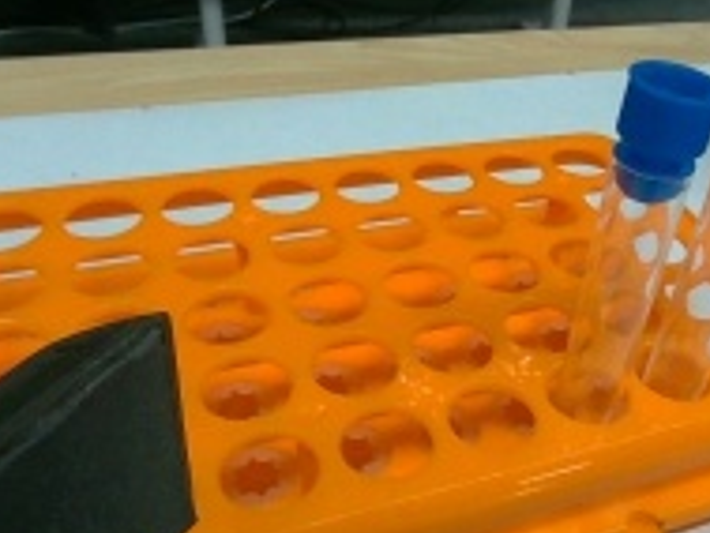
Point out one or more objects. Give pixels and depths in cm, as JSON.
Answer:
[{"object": "orange rack", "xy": [276, 373], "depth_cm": 17.7}]

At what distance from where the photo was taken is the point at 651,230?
13.8cm

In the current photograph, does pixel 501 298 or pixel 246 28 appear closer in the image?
pixel 501 298

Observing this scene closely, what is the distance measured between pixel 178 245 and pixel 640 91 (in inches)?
4.87

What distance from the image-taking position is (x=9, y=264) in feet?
0.671

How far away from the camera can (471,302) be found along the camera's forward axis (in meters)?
0.193

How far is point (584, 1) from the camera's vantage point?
2203mm

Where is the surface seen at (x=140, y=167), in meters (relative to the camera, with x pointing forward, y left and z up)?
(0.328, 0.077, 0.037)

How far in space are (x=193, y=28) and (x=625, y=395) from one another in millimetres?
1908

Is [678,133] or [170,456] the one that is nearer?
[170,456]

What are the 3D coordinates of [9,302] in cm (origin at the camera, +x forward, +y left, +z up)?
(19.5, 7.4, -0.8)

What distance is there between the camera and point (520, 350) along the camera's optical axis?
0.593ft

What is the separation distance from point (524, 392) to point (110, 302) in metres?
0.094

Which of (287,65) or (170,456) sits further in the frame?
(287,65)

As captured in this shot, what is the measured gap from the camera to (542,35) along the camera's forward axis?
492mm

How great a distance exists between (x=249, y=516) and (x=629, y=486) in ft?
0.264

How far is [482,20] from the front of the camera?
2.043m

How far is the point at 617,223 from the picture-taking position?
14.2 centimetres
